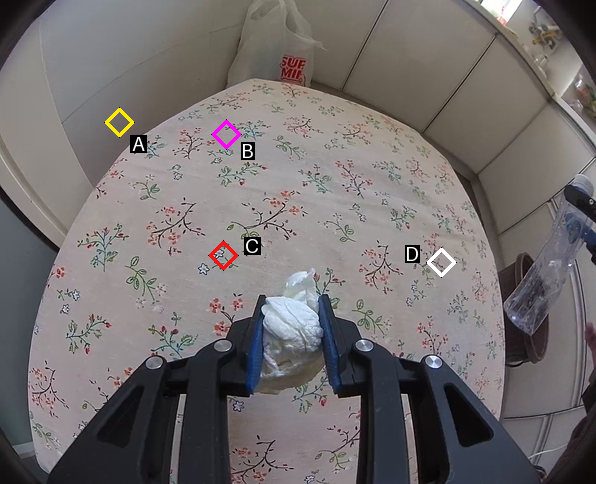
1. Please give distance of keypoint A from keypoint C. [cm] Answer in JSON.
{"estimate_cm": 36}
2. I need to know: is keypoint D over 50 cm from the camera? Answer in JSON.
{"estimate": false}
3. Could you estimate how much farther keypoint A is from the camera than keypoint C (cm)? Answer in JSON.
{"estimate_cm": 9}
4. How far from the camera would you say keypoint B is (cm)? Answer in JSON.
{"estimate_cm": 25}
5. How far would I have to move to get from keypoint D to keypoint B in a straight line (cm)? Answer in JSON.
{"estimate_cm": 32}
